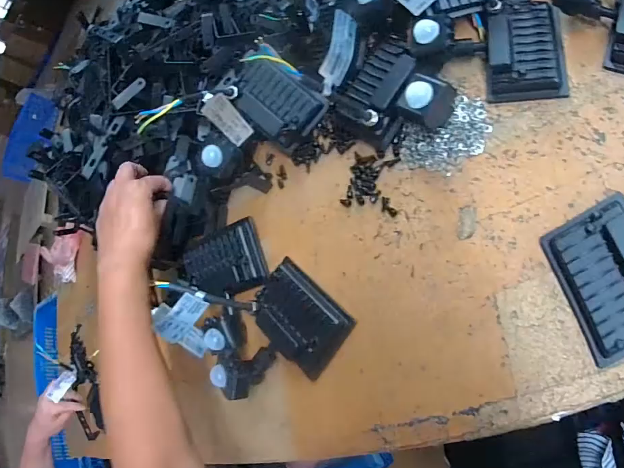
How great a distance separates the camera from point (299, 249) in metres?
0.429

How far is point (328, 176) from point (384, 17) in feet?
0.579

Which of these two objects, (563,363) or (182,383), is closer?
(563,363)

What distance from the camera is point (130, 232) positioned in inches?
14.04

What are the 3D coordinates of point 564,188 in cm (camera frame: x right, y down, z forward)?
(19.3, -3.7, 27.8)

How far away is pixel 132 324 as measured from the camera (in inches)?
12.47

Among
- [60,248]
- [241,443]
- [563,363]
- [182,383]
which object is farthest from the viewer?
[60,248]

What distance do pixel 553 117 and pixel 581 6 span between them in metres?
0.106

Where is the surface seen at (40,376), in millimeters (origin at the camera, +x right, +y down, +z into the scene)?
(-971, 476, 1174)

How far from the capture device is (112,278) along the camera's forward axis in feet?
1.097

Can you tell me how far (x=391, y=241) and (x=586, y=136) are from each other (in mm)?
192

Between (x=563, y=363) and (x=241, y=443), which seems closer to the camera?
(x=563, y=363)

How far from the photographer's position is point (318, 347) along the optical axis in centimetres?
37.3

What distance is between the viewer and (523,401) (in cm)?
26.3

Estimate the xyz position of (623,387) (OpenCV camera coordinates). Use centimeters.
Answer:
(21.7, 10.8, 21.9)

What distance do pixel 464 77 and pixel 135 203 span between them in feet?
1.081

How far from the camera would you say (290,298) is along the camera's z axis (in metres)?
0.398

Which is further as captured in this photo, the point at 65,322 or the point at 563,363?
the point at 65,322

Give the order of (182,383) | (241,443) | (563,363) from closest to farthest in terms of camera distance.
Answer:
(563,363)
(241,443)
(182,383)

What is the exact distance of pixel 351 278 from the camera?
15.04 inches

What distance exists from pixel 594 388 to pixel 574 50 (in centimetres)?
28.3

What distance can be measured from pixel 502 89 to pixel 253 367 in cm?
34.4

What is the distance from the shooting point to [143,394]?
0.946 feet
